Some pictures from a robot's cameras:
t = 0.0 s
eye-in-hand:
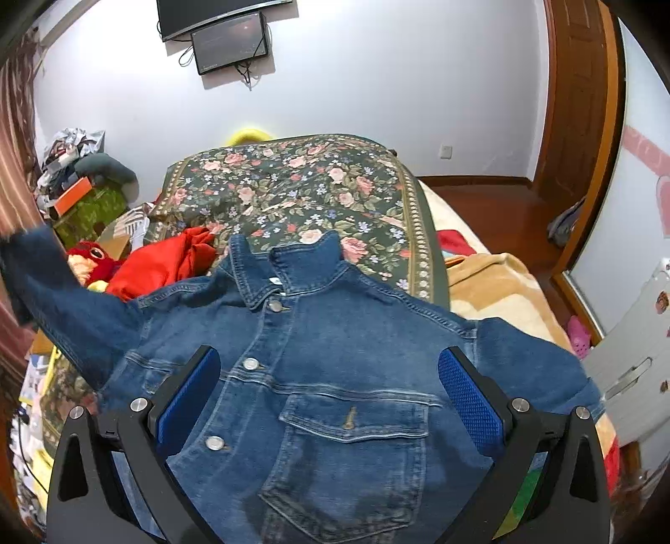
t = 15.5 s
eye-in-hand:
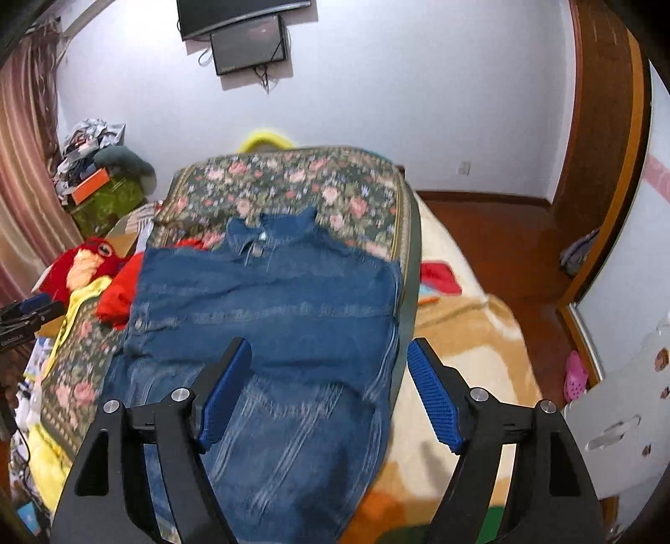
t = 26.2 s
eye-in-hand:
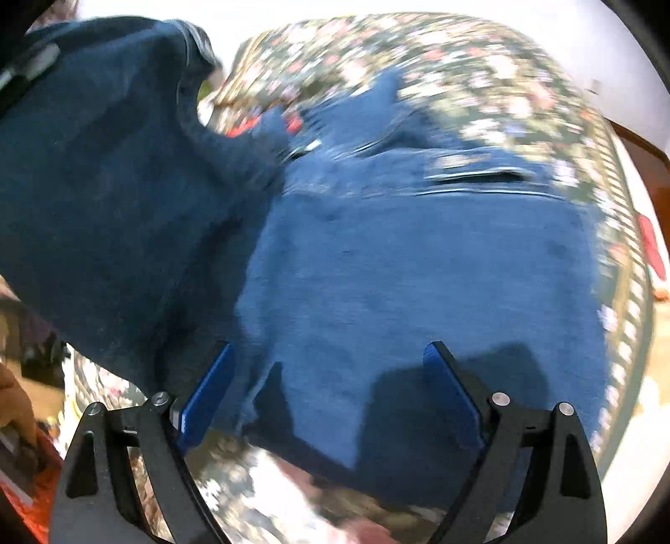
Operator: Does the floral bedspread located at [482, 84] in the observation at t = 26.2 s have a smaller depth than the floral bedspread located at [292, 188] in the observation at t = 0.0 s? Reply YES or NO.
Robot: YES
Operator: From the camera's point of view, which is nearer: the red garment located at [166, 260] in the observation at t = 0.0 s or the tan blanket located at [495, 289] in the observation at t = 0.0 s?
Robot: The tan blanket
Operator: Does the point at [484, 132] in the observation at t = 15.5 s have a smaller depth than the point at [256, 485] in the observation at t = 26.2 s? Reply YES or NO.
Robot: NO
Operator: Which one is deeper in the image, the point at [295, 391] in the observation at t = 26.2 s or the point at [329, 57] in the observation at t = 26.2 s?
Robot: The point at [329, 57] in the observation at t = 26.2 s
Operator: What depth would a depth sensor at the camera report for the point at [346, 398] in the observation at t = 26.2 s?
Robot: ~11.8 centimetres
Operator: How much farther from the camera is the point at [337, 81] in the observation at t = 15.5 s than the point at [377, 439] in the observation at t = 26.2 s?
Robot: 101.8 centimetres
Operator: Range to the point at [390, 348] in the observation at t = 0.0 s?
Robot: ~27.9 centimetres
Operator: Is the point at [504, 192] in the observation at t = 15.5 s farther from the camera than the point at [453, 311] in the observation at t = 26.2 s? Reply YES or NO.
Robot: YES
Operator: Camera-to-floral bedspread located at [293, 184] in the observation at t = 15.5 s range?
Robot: ~64.8 centimetres
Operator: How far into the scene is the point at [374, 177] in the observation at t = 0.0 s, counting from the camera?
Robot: ~61.1 centimetres
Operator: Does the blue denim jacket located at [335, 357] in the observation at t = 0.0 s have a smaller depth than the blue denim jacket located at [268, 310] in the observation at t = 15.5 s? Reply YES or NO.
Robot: YES
